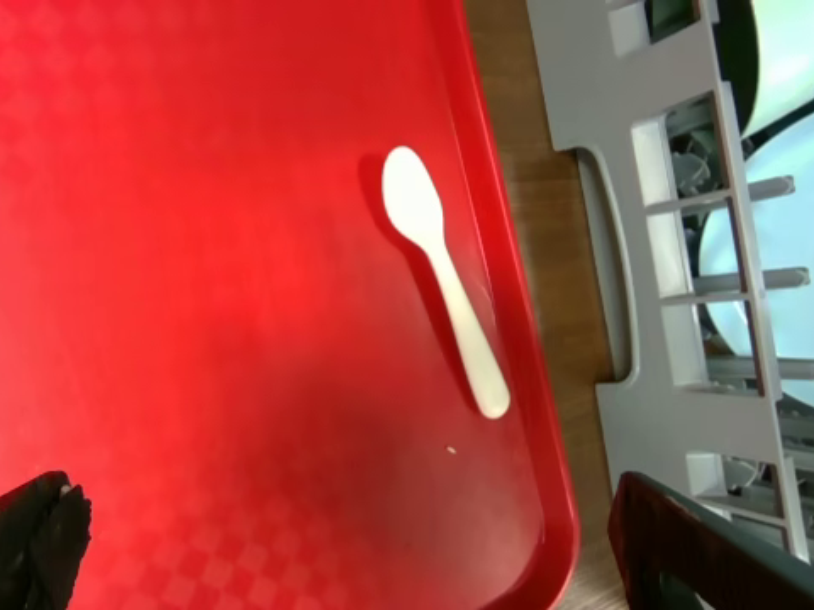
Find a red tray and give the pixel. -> (x=60, y=255)
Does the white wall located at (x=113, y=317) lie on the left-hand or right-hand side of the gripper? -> Can't see any white wall.
